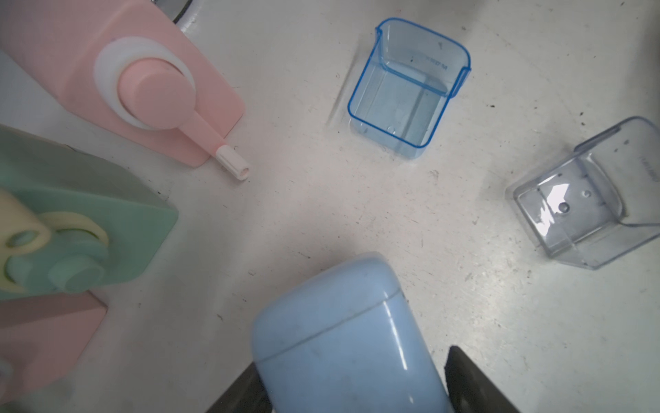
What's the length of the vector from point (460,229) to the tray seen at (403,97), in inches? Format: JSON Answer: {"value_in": 4}
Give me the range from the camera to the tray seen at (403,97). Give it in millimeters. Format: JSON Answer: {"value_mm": 158}
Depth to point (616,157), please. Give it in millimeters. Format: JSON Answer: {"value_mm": 144}
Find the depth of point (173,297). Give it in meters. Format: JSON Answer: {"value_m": 0.16}
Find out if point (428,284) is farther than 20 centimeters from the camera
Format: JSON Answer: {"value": false}
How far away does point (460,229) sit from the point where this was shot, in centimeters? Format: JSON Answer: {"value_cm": 15}
